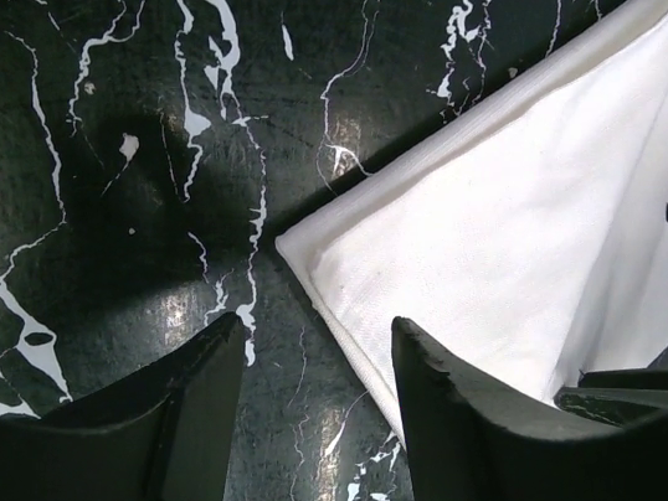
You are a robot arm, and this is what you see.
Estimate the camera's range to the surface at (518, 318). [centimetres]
roughly 24.4 centimetres

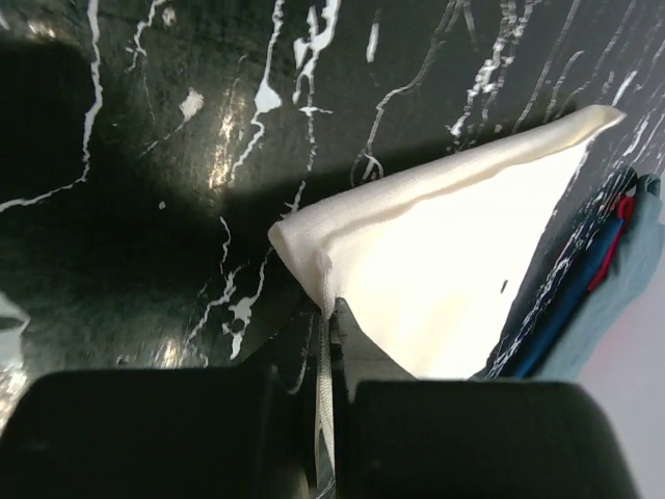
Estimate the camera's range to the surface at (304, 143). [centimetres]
roughly 12.3 centimetres

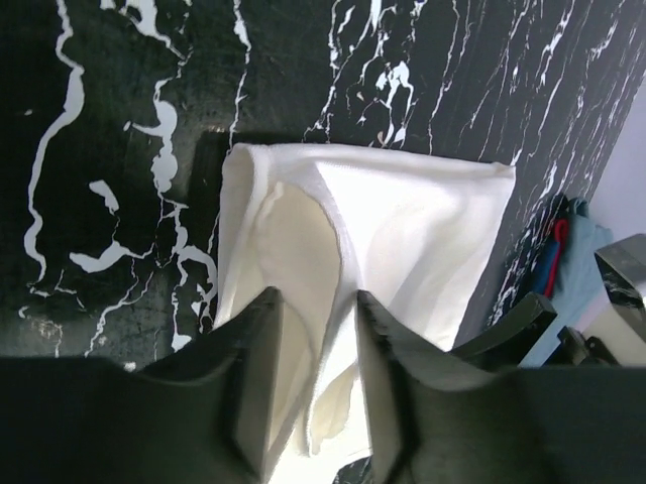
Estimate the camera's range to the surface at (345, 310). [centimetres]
roughly 14.1 centimetres

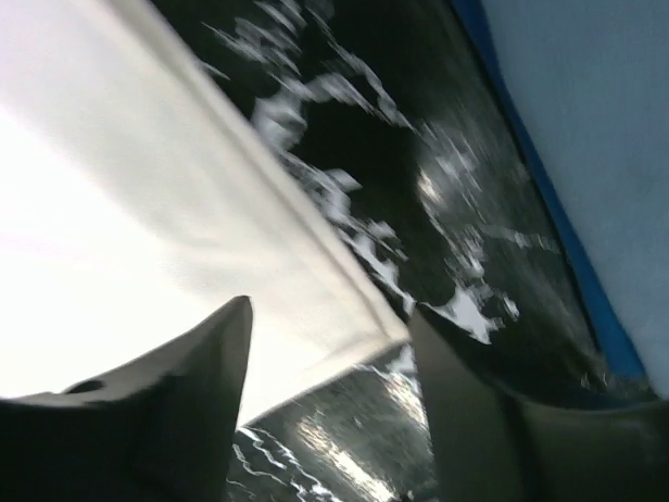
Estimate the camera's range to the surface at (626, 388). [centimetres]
roughly 20.9 centimetres

